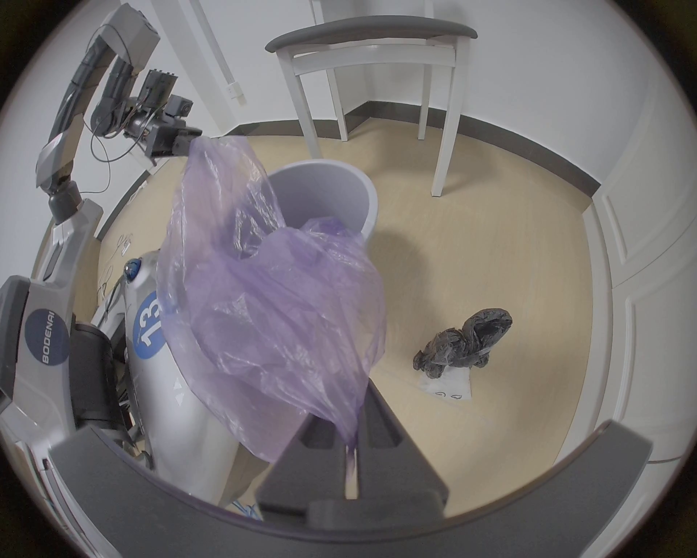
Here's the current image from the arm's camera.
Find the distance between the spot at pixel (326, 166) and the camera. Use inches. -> 10.2 in from the camera.
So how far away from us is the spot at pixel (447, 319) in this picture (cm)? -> Maybe 36.3 cm.
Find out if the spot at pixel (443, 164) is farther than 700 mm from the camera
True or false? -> False.
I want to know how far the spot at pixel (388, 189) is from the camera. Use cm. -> Approximately 54.1 cm.
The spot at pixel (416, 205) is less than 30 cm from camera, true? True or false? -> False.
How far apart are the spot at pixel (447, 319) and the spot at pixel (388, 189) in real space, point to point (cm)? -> Estimated: 41.2 cm.
